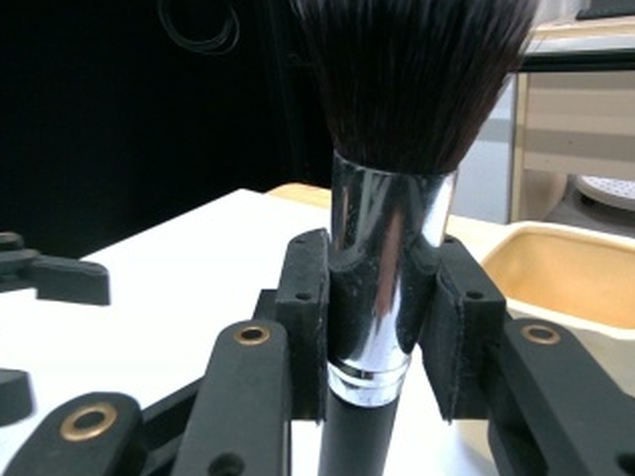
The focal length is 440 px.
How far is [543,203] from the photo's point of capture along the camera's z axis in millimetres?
1655

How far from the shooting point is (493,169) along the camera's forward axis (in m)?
1.464

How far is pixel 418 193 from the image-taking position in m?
0.073

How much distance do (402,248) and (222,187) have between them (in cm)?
165.0

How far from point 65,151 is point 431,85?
1.435 meters

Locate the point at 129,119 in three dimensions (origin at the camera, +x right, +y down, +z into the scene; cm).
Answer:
(-58.5, -37.1, 138.5)

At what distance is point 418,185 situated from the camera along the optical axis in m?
0.073

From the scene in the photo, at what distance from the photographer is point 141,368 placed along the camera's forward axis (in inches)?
13.49

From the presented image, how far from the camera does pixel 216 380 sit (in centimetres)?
6.1

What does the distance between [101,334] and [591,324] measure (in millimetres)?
378

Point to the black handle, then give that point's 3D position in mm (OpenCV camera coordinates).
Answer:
[352, 442], at (9, 51, 107)

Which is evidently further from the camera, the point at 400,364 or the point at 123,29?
the point at 123,29

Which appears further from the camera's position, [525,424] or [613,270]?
[613,270]

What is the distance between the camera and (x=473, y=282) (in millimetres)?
81

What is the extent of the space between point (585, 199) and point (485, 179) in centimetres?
63.6

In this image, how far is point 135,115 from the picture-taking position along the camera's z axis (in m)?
1.396

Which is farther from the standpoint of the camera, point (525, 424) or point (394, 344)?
point (394, 344)

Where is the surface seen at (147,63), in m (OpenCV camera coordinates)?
(-0.531, -0.549, 1.386)
